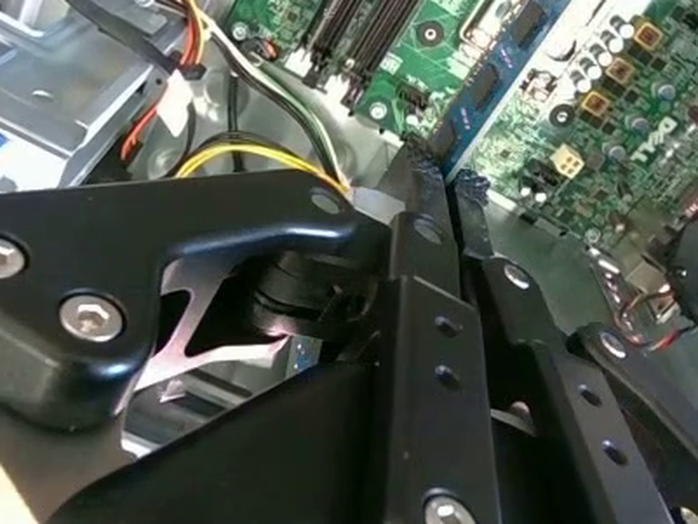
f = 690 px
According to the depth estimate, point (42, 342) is seven centimetres from the camera.
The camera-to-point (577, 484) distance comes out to eight centimetres.
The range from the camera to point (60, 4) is thirty-one centimetres.
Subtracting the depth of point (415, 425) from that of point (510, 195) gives twenty-seven centimetres.
